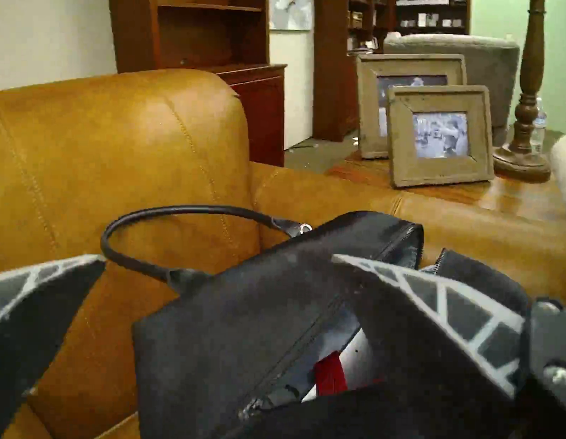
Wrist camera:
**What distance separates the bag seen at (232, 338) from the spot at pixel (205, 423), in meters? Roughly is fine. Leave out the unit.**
0.06

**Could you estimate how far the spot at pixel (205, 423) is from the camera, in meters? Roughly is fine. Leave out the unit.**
0.19

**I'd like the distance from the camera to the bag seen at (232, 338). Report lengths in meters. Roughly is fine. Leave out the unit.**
0.24

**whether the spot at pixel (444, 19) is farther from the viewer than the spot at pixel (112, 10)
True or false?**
True.

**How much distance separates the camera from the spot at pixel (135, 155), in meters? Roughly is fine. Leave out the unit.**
0.51

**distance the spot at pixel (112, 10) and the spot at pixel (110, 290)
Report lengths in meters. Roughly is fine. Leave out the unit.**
1.50

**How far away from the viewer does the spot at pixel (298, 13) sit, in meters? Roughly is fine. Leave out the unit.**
2.75

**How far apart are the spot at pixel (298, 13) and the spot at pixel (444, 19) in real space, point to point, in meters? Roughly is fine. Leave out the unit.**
2.26

